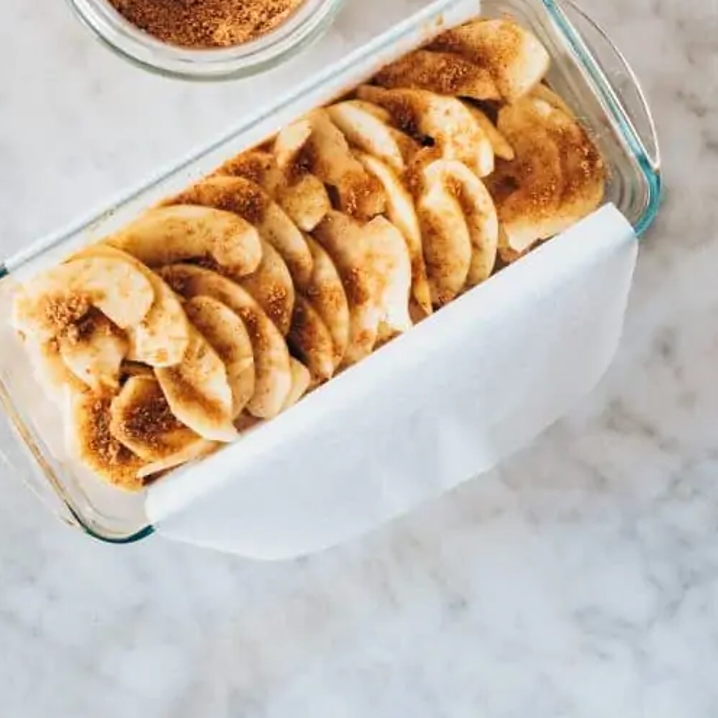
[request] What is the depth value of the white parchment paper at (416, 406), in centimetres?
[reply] 76.3 centimetres
